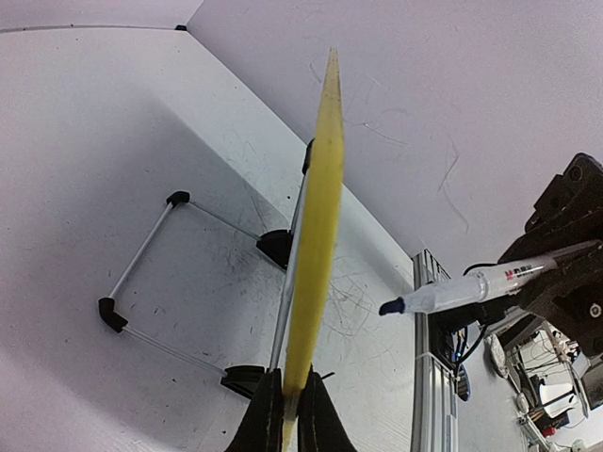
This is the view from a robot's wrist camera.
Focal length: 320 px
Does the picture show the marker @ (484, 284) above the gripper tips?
yes
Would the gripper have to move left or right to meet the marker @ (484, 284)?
right
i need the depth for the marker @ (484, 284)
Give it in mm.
83 millimetres
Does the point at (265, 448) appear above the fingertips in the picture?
no
